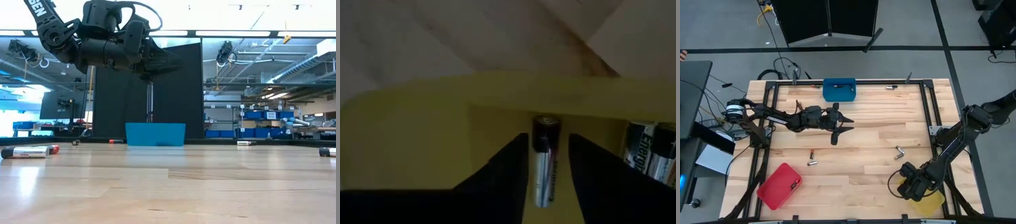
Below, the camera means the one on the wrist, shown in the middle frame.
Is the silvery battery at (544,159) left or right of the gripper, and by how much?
Left 3 mm
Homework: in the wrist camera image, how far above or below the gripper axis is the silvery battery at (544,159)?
Down 6 mm
